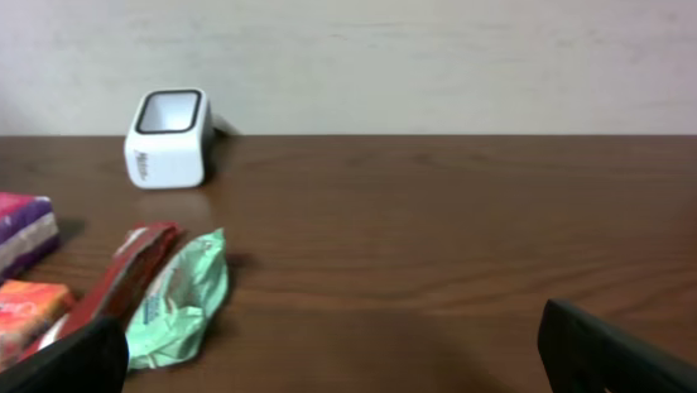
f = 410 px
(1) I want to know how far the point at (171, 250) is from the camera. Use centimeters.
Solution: 37.7
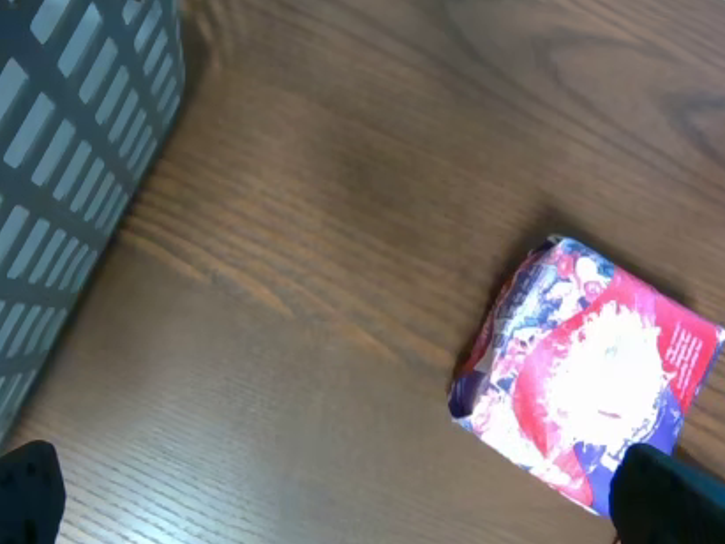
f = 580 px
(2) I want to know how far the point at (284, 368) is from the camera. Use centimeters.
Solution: 37.2
